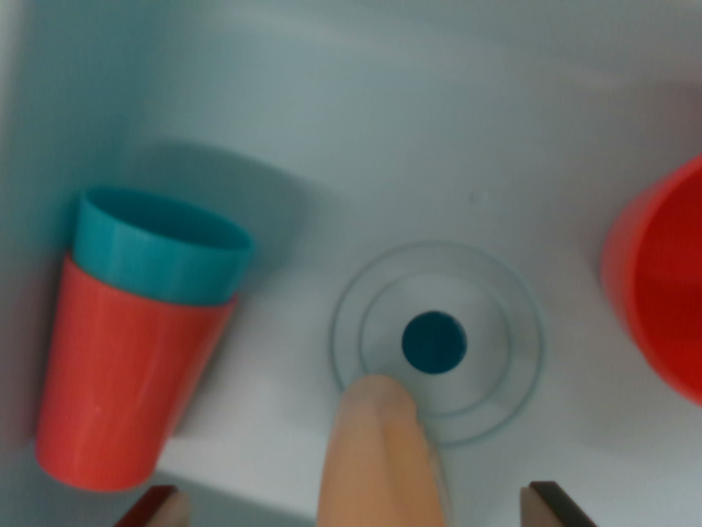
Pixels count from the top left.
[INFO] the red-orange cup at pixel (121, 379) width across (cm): 3
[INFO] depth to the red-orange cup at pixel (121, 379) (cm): 16
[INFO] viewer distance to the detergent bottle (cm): 14
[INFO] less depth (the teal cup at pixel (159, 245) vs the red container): teal cup
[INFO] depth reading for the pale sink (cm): 18
